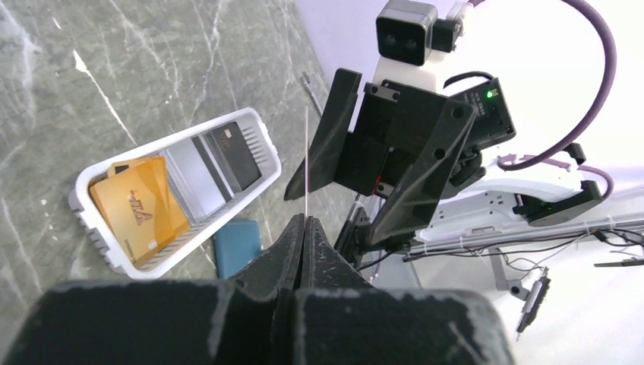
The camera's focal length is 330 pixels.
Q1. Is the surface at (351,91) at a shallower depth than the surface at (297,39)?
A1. yep

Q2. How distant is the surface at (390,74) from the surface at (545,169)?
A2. approx. 29.5 cm

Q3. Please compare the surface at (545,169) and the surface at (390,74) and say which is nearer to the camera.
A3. the surface at (390,74)

